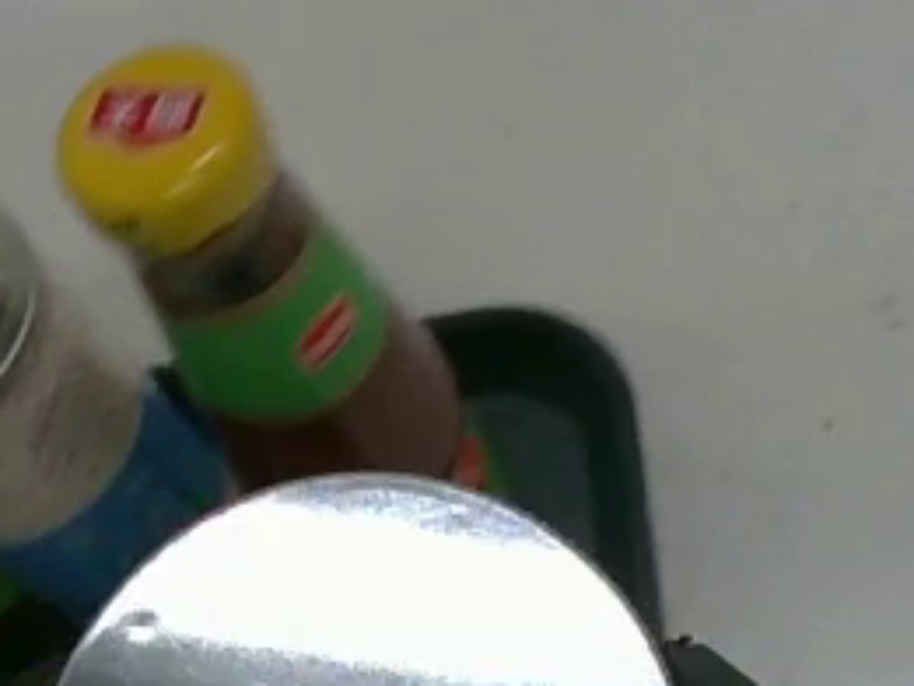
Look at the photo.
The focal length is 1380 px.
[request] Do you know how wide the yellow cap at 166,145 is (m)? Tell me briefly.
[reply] About 0.03 m, judging by the image.
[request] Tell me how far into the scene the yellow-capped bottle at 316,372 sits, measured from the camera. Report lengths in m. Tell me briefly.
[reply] Maybe 0.25 m.
